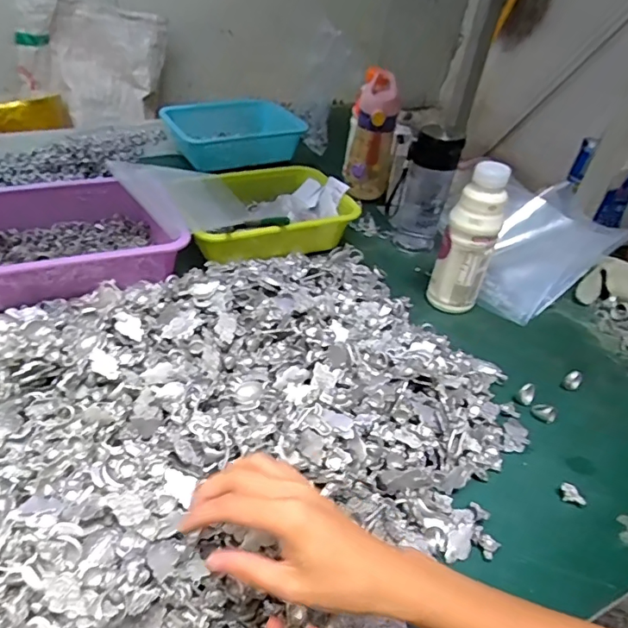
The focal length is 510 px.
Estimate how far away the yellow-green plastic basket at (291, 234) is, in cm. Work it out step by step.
Endpoints: (195, 234), (358, 217)
Physical span ≈ 26.1 cm
Span in the image = sqrt((358 - 195)^2 + (234 - 217)^2) = 164 px
Distance = focal length * physical span / span in the image = 510 * 26.1 / 164 = 81.2 cm
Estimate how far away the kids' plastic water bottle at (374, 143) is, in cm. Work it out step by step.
Endpoints: (382, 68), (361, 201)
Physical span ≈ 24.7 cm
Span in the image = sqrt((382 - 361)^2 + (201 - 68)^2) = 135 px
Distance = focal length * physical span / span in the image = 510 * 24.7 / 135 = 93.3 cm
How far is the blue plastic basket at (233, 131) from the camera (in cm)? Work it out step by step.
Endpoints: (172, 140), (307, 127)
Physical span ≈ 27.8 cm
Span in the image = sqrt((307 - 172)^2 + (140 - 127)^2) = 136 px
Distance = focal length * physical span / span in the image = 510 * 27.8 / 136 = 104.2 cm
